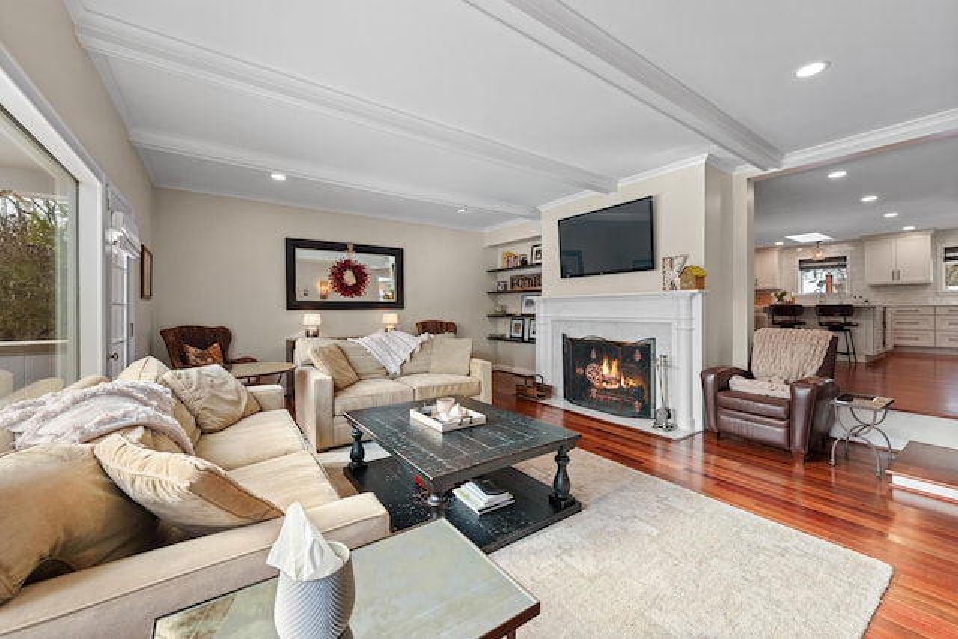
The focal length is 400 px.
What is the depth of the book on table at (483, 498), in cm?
218.4
